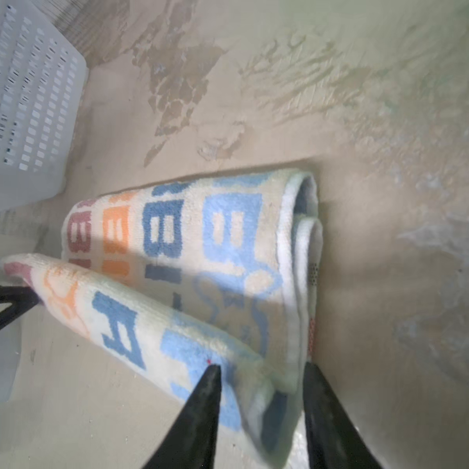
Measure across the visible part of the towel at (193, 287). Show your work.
Actual size ≈ 12.4 cm
Edges: (136, 371), (274, 171)
Size in pixels = sqrt((274 - 136)^2 + (371 - 171)^2) = 243 px
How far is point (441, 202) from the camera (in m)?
0.108
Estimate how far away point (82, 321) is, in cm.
16.9
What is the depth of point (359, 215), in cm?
12.6
